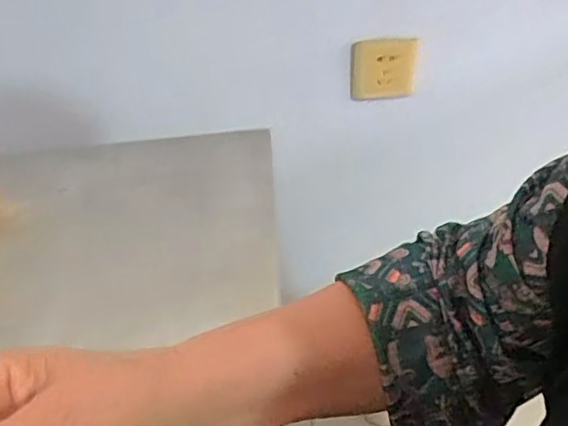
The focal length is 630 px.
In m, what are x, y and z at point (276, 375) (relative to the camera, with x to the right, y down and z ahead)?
(-0.004, 0.087, 0.337)

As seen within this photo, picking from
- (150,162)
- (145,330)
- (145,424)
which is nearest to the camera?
(145,424)

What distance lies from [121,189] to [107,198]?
14 mm

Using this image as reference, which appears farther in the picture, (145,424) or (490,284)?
(490,284)

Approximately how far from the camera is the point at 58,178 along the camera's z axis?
0.58m

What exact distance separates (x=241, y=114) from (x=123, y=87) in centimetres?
17.7

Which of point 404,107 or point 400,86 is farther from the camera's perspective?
point 404,107

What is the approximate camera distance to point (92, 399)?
286 mm

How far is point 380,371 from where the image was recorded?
14.24 inches

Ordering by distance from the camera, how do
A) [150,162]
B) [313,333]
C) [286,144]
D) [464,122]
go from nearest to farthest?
[313,333]
[150,162]
[286,144]
[464,122]

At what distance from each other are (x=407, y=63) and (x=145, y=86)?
38.6cm

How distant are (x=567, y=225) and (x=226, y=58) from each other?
0.60 metres

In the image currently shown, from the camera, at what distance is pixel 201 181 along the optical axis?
1.813ft

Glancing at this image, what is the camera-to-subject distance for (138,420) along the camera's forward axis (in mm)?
301

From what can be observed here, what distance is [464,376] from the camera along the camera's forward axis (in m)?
0.37

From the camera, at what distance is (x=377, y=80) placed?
0.85 meters

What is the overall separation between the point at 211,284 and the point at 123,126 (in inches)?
23.17

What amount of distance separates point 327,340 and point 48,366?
143 mm

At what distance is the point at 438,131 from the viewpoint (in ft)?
3.62

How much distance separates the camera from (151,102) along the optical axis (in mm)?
990

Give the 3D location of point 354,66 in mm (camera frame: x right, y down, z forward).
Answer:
(94, -197, 840)

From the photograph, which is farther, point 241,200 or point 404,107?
point 404,107

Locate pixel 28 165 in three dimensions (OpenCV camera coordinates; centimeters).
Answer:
(-24.2, -4.6, 60.3)
